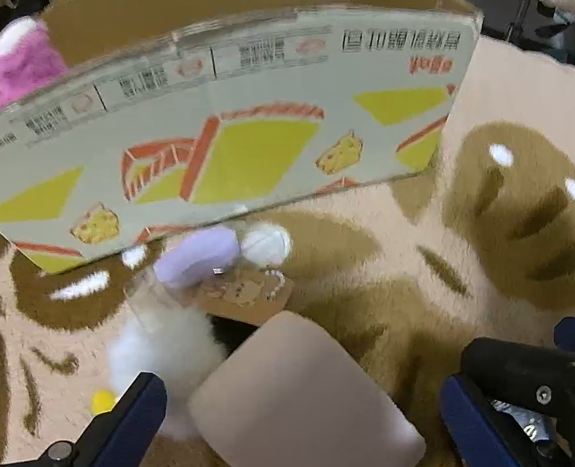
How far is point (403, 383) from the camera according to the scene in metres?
0.147

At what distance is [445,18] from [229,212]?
0.143 metres

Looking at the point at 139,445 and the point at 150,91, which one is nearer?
the point at 139,445

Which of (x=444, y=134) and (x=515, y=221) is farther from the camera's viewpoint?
(x=444, y=134)

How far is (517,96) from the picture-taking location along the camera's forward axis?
0.867 ft

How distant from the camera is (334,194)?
203 millimetres

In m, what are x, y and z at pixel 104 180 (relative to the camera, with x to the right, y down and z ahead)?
(-0.079, -0.025, 0.137)

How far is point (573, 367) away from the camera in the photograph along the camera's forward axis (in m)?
0.062

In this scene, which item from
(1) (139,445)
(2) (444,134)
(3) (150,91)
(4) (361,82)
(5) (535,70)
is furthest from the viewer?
(5) (535,70)

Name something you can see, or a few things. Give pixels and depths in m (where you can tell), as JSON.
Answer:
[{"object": "small biscuit-print card", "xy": [247, 294], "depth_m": 0.155}, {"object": "pink roll-cake plush", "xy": [305, 420], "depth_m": 0.093}, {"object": "cardboard box", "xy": [207, 134], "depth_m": 0.138}, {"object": "lilac plush", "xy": [195, 254], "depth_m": 0.161}, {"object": "white fluffy toy", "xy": [161, 355]}]

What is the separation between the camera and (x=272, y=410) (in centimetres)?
9.3

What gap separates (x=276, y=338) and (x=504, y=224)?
167 millimetres

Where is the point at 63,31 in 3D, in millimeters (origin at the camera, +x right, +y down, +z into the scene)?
(-156, -147, 175)

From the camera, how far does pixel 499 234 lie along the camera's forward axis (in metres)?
0.184

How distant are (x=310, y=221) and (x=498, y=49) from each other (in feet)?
1.160

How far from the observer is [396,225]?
191 mm

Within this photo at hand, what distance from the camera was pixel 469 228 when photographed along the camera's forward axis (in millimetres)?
188

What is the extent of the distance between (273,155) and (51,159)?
9.9 centimetres
